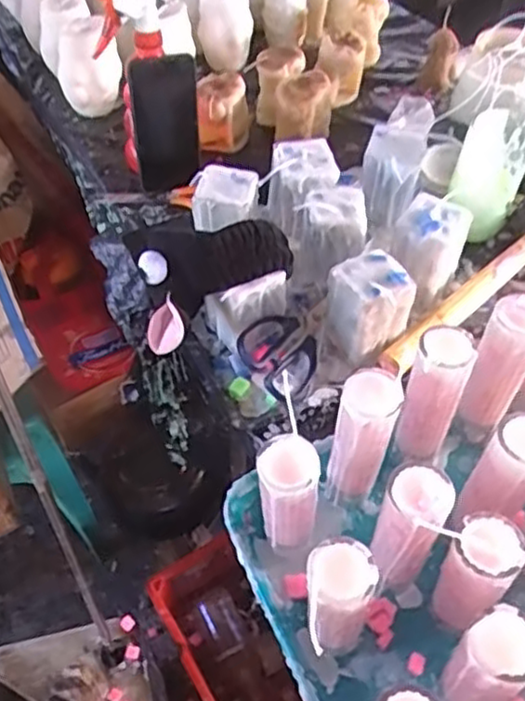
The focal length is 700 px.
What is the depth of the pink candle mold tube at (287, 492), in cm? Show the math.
Edge pixels: (284, 435), (298, 547)
Physical size ~ 8.6 cm
Size in the image = sqrt((298 - 284)**2 + (547 - 435)**2) = 113 px
Distance = focal length * physical size / size in the image = 700 * 8.6 / 113 = 53.3 cm
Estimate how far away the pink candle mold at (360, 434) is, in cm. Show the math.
Edge pixels: (377, 368), (347, 500)
Physical size ~ 10.9 cm
Size in the image = sqrt((377 - 347)**2 + (500 - 368)**2) = 135 px
Distance = focal length * physical size / size in the image = 700 * 10.9 / 135 = 56.5 cm
